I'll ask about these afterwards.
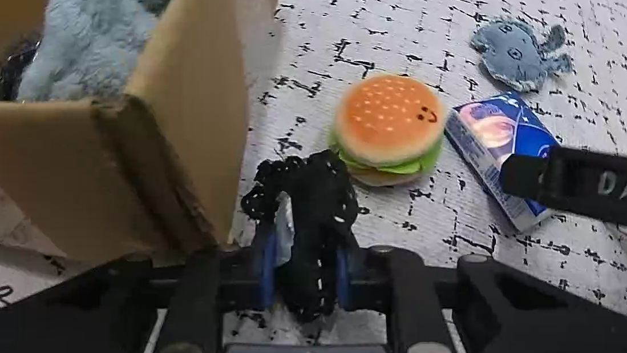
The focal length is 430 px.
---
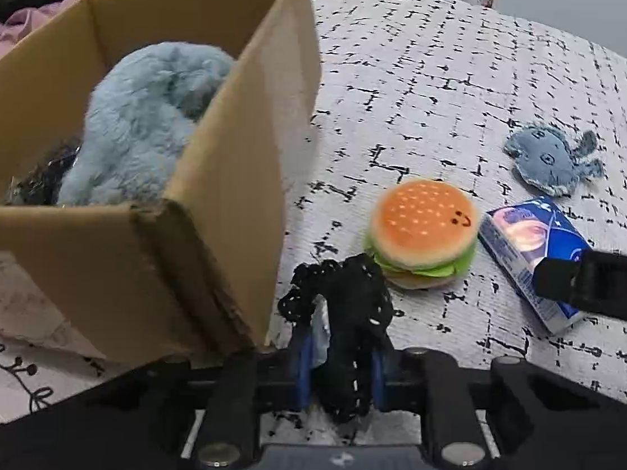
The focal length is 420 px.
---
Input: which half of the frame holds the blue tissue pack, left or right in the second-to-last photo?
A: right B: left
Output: A
